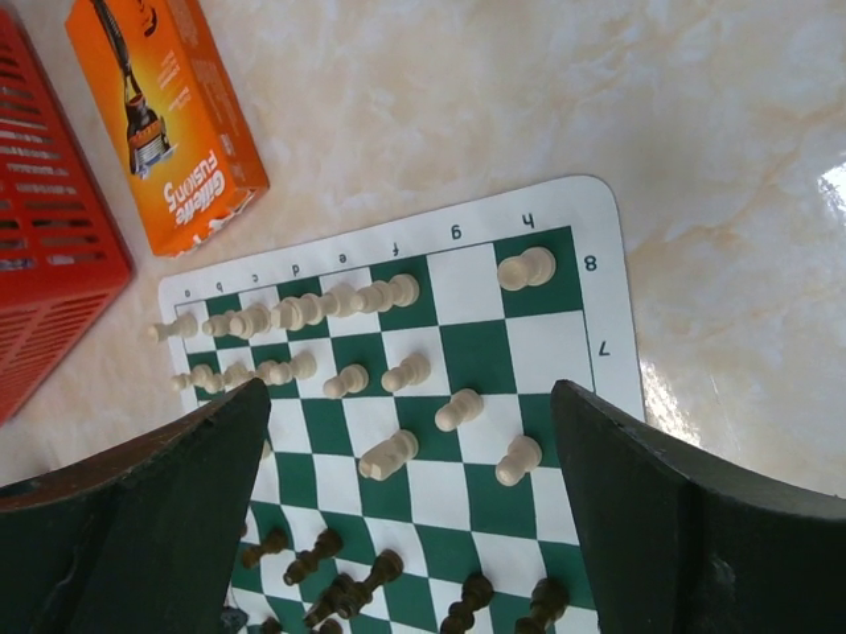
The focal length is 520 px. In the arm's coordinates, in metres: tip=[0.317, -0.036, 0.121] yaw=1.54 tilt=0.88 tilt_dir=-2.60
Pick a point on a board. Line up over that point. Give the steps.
Board: pixel (504, 344)
Where the gripper would land: (538, 333)
Offset right in the image ~ -0.017 m
Offset up in the image ~ -0.007 m
Image right, in the arm's axes = (cos(yaw), sin(yaw)) = (cos(1.54), sin(1.54)) = (0.031, 1.000)
Image up, in the arm's axes = (-sin(yaw), cos(yaw)) = (-1.000, 0.031)
Move = offset right * image right + offset up * image up = -0.017 * (0.031, 1.000) + (-0.007) * (-1.000, 0.031) = (0.006, -0.017) m
New position = tip + move = (0.317, -0.036) + (0.006, -0.017) = (0.323, -0.053) m
Distance to move = sqrt(0.006**2 + (-0.017)**2) = 0.018 m
Already lined up (within 0.02 m)? 0.018 < 0.02, so yes
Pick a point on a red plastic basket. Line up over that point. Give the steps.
Red plastic basket: pixel (66, 267)
Where the gripper would land: (538, 333)
Offset right in the image ~ -0.319 m
Offset up in the image ~ 0.020 m
Image right, in the arm's axes = (cos(yaw), sin(yaw)) = (cos(1.54), sin(1.54)) = (0.031, 1.000)
Image up, in the arm's axes = (-sin(yaw), cos(yaw)) = (-1.000, 0.031)
Move = offset right * image right + offset up * image up = -0.319 * (0.031, 1.000) + 0.020 * (-1.000, 0.031) = (-0.030, -0.318) m
New position = tip + move = (0.317, -0.036) + (-0.030, -0.318) = (0.287, -0.354) m
Distance to move = sqrt((-0.030)**2 + (-0.318)**2) = 0.319 m
Already lined up (within 0.02 m)? 0.319 >= 0.02, so no
